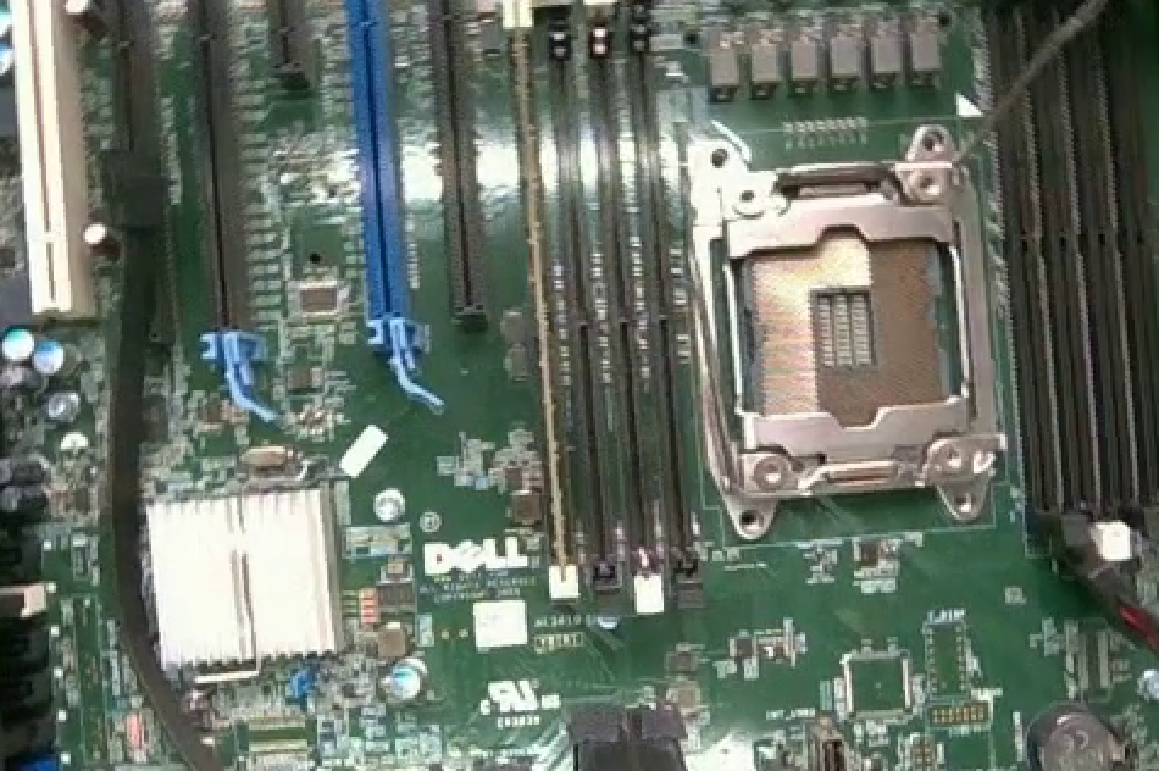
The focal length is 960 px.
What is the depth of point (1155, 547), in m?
0.253
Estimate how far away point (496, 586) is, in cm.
25.2
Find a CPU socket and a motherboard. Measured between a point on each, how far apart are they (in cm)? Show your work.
CPU socket: pixel (843, 340), depth ≈ 25.1 cm
Motherboard: pixel (616, 352), depth ≈ 24.8 cm
Offset in the image plane ≈ 6.0 cm
Depth offset = 25.1 - 24.8 = 0.3 cm
Distance = sqrt(offset in the image plane^2 + depth offset^2) = sqrt(6.0^2 + 0.3^2) = 6.0 cm
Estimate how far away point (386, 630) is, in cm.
24.9
